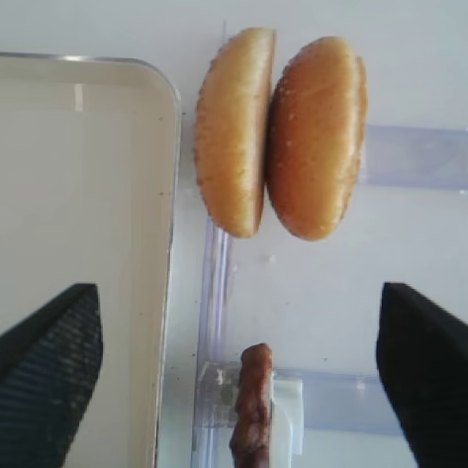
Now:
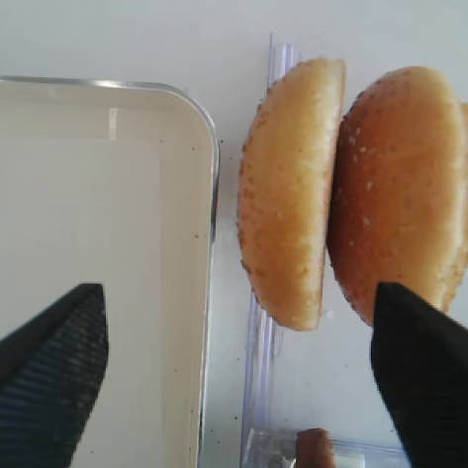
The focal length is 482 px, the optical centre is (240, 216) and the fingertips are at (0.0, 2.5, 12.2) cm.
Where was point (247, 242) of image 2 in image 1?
[200, 158]
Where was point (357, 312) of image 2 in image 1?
[286, 225]
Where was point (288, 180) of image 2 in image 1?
[230, 102]
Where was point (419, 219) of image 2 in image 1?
[324, 134]
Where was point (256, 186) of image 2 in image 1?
[208, 111]
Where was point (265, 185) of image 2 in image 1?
[214, 109]
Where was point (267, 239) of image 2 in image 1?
[214, 149]
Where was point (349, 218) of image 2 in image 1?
[278, 146]
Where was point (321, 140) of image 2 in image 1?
[254, 73]
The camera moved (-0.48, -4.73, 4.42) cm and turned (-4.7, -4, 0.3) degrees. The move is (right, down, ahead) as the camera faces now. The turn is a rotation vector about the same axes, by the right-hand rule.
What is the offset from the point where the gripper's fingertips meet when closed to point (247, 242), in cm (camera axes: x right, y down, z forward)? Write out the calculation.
Match in image 1: (200, 158)
Lens distortion: small
Corrected for the turn = (200, 158) rotated by (4.7, 4, -0.3) degrees = (233, 118)
Parallax in y = 118 - 242 = -124 px
Pixels from centre = 118 - 216 = -98 px
Depth = (focal length × move down - pixels from centre × move ahead) / parallax = (482 × (-4.73) - (-98) × 4.42) / (-124) = (-2279.86 - (-433.16)) / (-124) = -1846.7 / (-124) = 14.9 cm
Right of the camera = (x - centre x) × depth / focal length = (247 - 240) × 14.9 / 482 = 0.2 cm
Down from the camera = (y - centre y) × depth / focal length = (242 - 216) × 14.9 / 482 = 0.8 cm
From the fingertips = (right, down, depth) - fingertips = (0.2, 0.8, 14.9) - (0.0, 2.5, 12.2) = (0.2, -1.7, 2.7) cm
If I closed now, would that point be between the fingertips? no
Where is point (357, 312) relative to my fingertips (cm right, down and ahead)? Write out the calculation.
Match in image 1: (286, 225)
Lens distortion: small
Corrected for the turn = (286, 225) rotated by (4.7, 4, -0.3) degrees = (320, 185)
Parallax in y = 185 - 312 = -127 px
Pixels from centre = 185 - 216 = -31 px
Depth = (focal length × move down - pixels from centre × move ahead) / parallax = (482 × (-4.73) - (-31) × 4.42) / (-127) = (-2279.86 - (-137.02)) / (-127) = -2142.84 / (-127) = 16.9 cm
Right of the camera = (x - centre x) × depth / focal length = (357 - 240) × 16.9 / 482 = 4.1 cm
Down from the camera = (y - centre y) × depth / focal length = (312 - 216) × 16.9 / 482 = 3.4 cm
From the fingertips = (right, down, depth) - fingertips = (4.1, 3.4, 16.9) - (0.0, 2.5, 12.2) = (4.1, 0.9, 4.7) cm
If I closed now, would that point be between the fingertips? no
